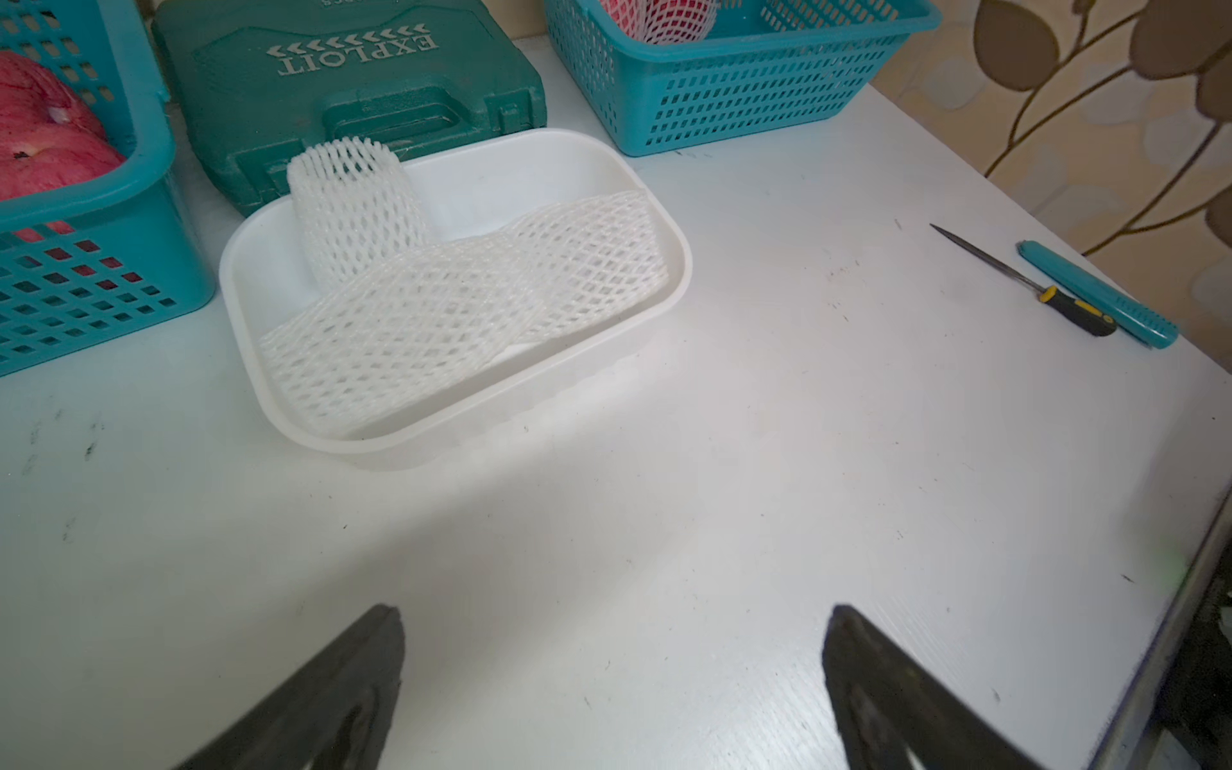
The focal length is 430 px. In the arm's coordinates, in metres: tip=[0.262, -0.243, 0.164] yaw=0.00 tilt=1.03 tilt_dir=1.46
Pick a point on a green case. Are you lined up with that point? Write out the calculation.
Green case: pixel (346, 72)
Spot straight below the gripper: (564, 647)
Gap right in the image ≈ -0.183 m
Gap up in the image ≈ 0.342 m
Image right, in the arm's axes = (cos(yaw), sin(yaw)) = (cos(0.00), sin(0.00)) = (1.000, 0.000)
Image up, in the arm's axes = (-sin(yaw), cos(yaw)) = (0.000, 1.000)
Move = gap right · image right + gap up · image up = -0.183 · (1.000, 0.000) + 0.342 · (0.000, 1.000) = (-0.183, 0.342) m
Target = tip + move = (0.262, -0.243) + (-0.183, 0.342) = (0.079, 0.099) m
Length of the move = √((-0.183)² + 0.342²) = 0.388 m
Lined up (within 0.02 m)? 0.388 ≥ 0.02, so no
